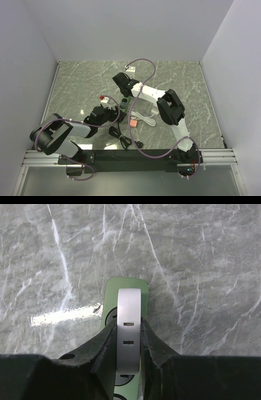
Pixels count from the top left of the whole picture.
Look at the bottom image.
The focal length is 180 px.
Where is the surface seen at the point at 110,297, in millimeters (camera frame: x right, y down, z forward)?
(-21, -5, 193)

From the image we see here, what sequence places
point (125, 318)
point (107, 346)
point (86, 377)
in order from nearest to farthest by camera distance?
1. point (86, 377)
2. point (107, 346)
3. point (125, 318)

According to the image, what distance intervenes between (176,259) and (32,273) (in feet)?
0.581

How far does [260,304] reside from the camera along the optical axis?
0.701 ft

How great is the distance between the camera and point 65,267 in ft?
0.735

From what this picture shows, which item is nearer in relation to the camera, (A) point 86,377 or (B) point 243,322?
(A) point 86,377

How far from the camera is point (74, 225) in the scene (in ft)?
0.743

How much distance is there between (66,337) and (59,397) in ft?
0.588

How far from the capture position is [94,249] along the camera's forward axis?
224 mm

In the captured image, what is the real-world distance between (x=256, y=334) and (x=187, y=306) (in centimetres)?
8.9

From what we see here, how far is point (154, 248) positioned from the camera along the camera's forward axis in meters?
0.222

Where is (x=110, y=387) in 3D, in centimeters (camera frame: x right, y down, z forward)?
(-1.3, 5.3, 11.3)

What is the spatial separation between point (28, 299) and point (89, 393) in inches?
7.60

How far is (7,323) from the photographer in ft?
0.730

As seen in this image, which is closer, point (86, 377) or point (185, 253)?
point (86, 377)

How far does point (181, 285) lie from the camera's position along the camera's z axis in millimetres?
218

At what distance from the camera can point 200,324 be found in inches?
8.46

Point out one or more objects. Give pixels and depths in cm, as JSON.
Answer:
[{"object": "white plug", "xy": [128, 307], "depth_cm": 13.4}, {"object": "green power strip", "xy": [123, 283], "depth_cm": 19.4}]
